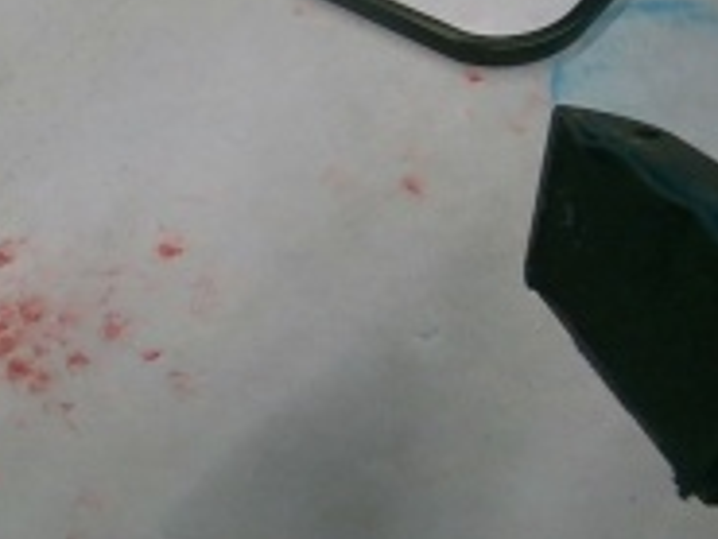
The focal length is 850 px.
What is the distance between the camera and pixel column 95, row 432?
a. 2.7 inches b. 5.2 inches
b
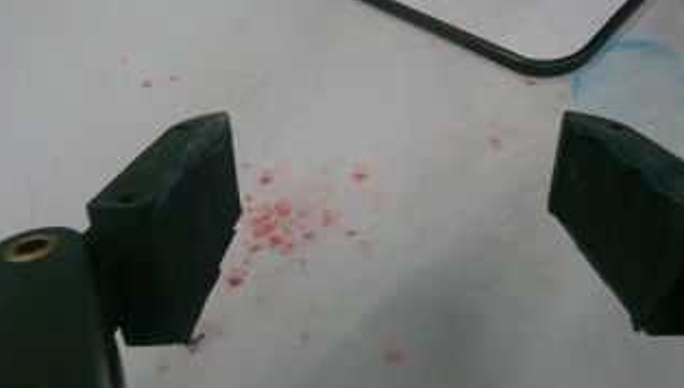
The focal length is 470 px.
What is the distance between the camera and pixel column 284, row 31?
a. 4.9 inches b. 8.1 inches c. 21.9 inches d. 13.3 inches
b
